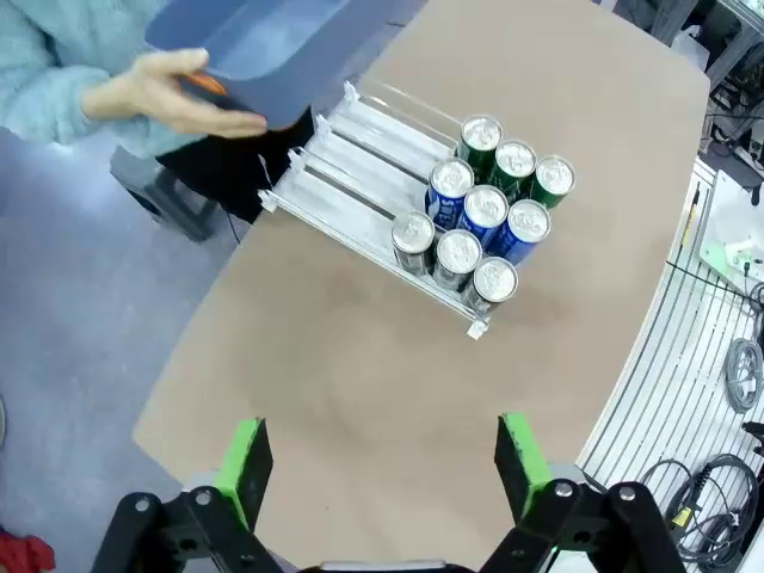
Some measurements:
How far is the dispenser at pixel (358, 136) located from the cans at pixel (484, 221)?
11.3 inches
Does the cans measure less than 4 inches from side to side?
yes
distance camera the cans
18.7 inches
